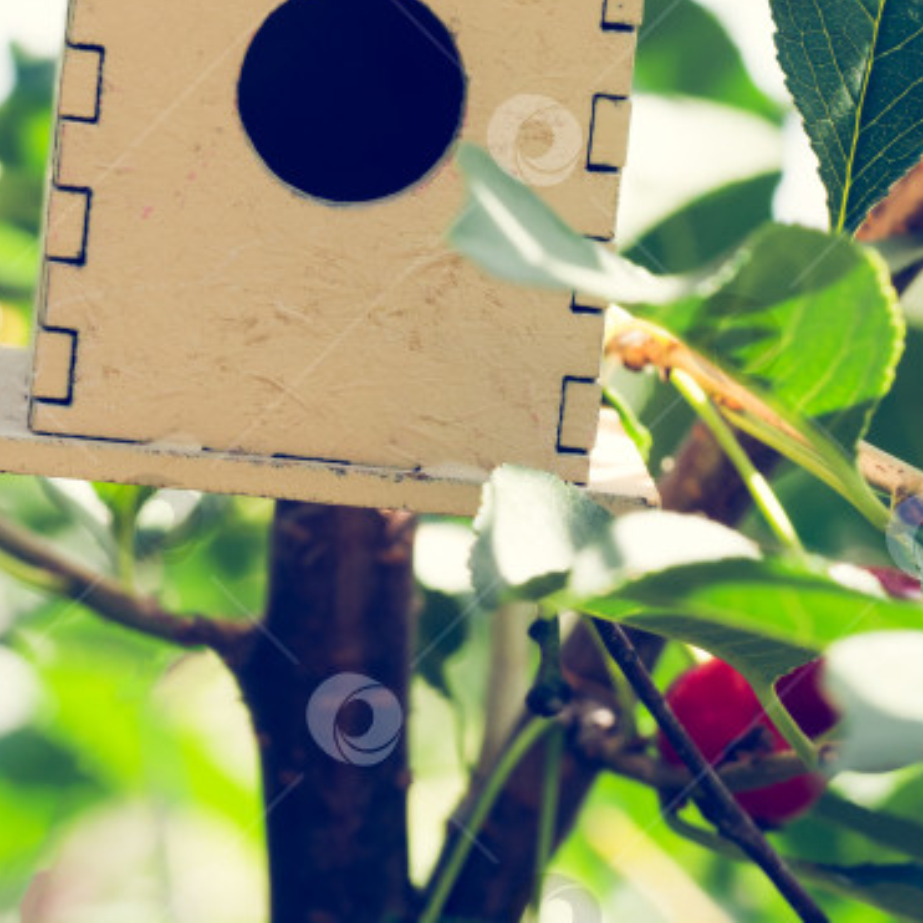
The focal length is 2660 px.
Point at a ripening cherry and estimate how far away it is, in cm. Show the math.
Position in the image: (750, 730)
Opposite edges: (685, 672), (822, 792)
Apparent size = sqrt((822 - 685)^2 + (792 - 672)^2) = 182 px
Real size ≈ 2.3 cm
Distance = focal length * real size / apparent size = 2660 * 2.3 / 182 = 33.6 cm
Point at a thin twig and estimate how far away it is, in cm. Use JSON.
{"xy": [765, 416], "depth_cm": 27.2}
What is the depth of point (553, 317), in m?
0.294
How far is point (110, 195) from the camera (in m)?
0.294
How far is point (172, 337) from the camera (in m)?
0.295
